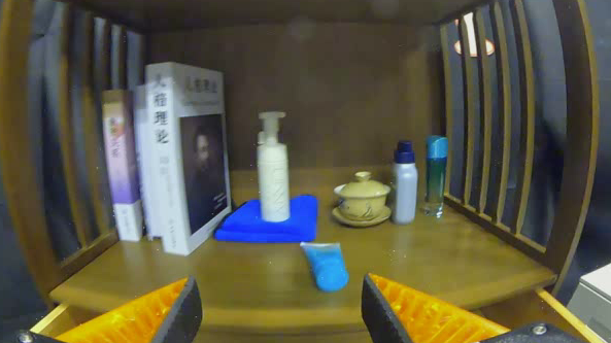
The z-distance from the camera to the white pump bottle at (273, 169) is 467 mm.
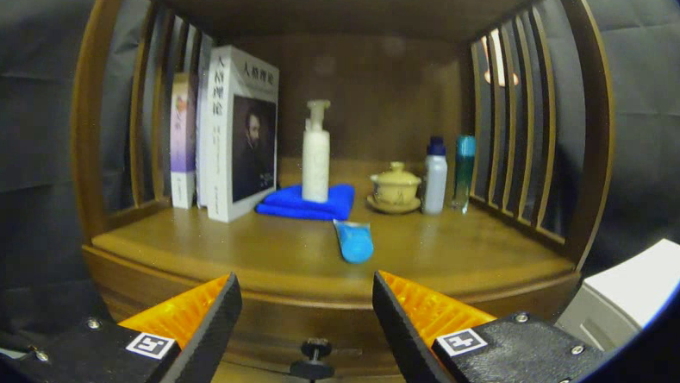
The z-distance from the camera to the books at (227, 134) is 325 mm.
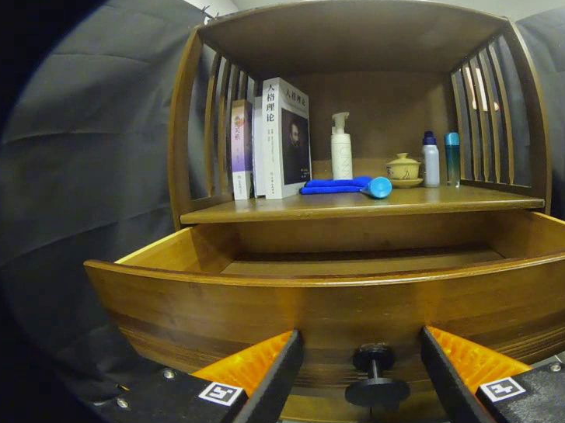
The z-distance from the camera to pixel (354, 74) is 566 mm.
